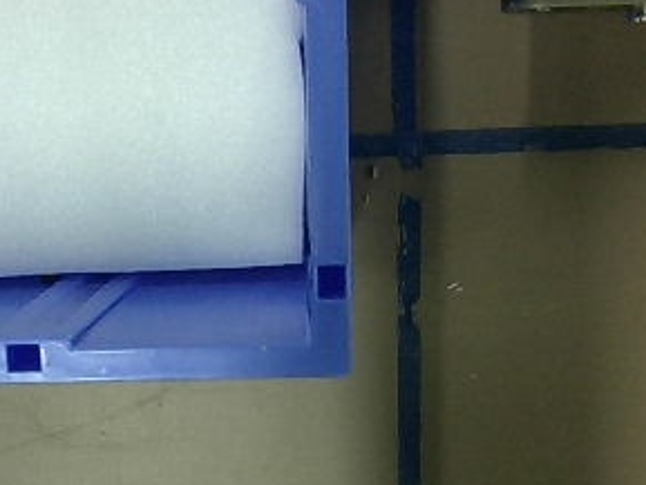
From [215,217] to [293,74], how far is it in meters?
0.062

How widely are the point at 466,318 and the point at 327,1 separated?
0.622 ft

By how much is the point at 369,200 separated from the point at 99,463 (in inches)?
6.65

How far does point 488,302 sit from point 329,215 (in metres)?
0.163

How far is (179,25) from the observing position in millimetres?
404

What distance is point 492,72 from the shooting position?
1.435 ft

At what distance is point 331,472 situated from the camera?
45.7 centimetres

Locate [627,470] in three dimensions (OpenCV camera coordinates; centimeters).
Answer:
(13.4, 10.1, 45.8)

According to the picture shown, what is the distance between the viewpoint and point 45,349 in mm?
308

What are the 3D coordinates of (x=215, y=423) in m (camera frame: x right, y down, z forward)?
(-0.048, 0.081, 0.454)

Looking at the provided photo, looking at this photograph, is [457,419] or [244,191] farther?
[457,419]

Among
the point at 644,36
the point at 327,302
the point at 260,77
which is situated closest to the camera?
the point at 327,302

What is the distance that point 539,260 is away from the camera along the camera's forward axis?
447mm

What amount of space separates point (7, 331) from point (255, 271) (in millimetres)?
120

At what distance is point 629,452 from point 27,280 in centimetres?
27.0

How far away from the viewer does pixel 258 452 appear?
0.456 metres

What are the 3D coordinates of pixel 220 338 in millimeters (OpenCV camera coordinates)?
(-32, 30, 323)

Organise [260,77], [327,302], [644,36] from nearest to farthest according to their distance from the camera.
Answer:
[327,302]
[260,77]
[644,36]

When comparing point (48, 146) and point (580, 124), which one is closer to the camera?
point (48, 146)

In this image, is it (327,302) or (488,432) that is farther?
(488,432)

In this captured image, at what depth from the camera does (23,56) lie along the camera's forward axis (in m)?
0.404

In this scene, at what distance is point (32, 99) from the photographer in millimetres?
405

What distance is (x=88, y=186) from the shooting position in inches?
16.04
